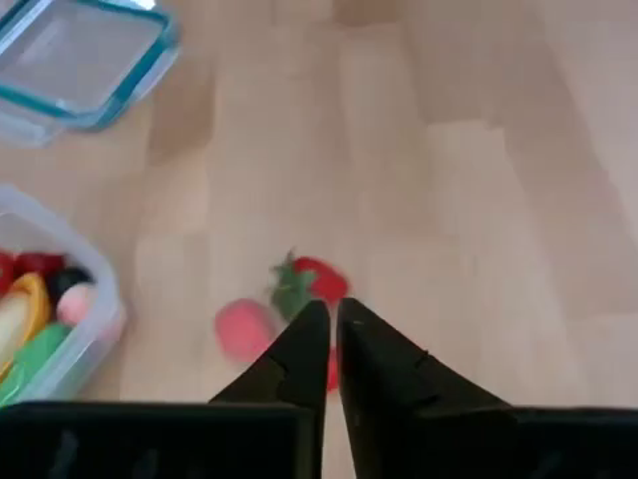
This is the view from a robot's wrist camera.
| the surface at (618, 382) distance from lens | 20.7 cm |
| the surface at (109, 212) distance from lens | 27.5 cm |
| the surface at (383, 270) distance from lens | 24.1 cm |
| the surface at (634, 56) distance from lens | 28.6 cm |
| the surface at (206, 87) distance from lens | 31.4 cm |
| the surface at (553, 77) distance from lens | 28.5 cm |
